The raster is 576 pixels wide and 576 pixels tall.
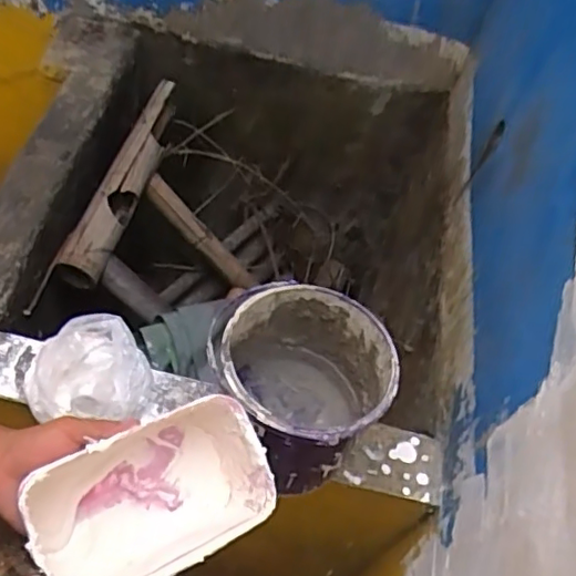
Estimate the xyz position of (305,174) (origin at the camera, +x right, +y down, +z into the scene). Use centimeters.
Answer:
(3.6, -28.1, 167.4)

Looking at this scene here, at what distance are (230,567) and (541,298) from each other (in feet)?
2.744

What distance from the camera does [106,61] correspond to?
4.217ft

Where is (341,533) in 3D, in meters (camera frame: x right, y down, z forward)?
(0.077, 0.361, 0.938)

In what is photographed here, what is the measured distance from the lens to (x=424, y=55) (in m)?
1.349

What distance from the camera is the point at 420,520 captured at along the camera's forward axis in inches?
33.34

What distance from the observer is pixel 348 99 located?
1470 millimetres

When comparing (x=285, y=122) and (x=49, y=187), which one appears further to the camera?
(x=285, y=122)

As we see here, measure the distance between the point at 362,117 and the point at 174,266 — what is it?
0.535m

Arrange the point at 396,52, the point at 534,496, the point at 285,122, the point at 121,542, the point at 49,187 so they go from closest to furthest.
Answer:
the point at 121,542
the point at 534,496
the point at 49,187
the point at 396,52
the point at 285,122

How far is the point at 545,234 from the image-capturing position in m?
0.788

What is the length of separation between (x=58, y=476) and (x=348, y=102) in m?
1.167

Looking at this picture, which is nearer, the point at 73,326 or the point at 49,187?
the point at 73,326

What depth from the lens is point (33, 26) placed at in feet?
4.956

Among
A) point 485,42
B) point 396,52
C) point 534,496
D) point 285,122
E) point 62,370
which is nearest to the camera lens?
point 534,496

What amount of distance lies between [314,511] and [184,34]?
0.991 metres

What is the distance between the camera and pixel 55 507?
488mm

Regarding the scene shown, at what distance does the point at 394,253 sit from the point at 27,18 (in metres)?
1.069

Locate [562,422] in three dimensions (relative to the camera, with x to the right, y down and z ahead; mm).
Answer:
(239, 121, 599)

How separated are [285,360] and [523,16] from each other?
0.701 m

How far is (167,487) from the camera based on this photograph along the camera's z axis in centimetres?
54.3

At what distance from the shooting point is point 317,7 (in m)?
1.307
